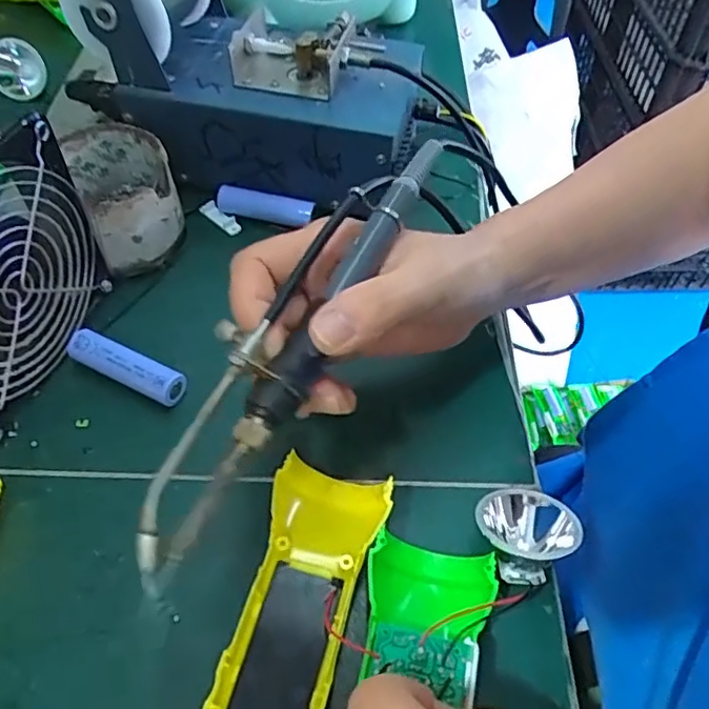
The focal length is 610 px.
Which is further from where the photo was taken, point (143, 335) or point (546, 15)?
point (546, 15)

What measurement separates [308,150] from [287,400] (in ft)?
0.681

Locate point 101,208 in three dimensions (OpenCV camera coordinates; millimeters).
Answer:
(-137, -79, 329)

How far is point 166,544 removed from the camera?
0.665 ft

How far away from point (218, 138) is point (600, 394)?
36.00 inches

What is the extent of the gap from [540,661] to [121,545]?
0.190 meters

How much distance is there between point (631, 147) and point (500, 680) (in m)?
0.281

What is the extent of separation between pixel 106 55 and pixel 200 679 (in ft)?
1.137

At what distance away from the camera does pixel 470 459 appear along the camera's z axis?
312 mm

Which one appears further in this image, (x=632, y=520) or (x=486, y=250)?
(x=486, y=250)

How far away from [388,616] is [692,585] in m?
0.109

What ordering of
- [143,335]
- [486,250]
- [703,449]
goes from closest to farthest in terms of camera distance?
1. [703,449]
2. [486,250]
3. [143,335]

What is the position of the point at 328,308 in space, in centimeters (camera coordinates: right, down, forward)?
(-0.9, -1.7, 22.2)

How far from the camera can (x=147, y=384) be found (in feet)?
1.020

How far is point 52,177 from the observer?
28.6 centimetres

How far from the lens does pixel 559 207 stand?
30.7cm

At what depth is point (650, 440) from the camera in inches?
8.77

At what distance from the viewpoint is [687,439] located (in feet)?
0.669

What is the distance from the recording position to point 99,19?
343mm

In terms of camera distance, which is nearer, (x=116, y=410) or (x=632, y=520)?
(x=632, y=520)

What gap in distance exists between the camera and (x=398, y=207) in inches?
10.19

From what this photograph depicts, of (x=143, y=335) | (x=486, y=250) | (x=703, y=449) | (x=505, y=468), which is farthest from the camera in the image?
(x=143, y=335)

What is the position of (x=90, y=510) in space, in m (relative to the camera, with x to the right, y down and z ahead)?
(-0.125, 0.074, 0.287)
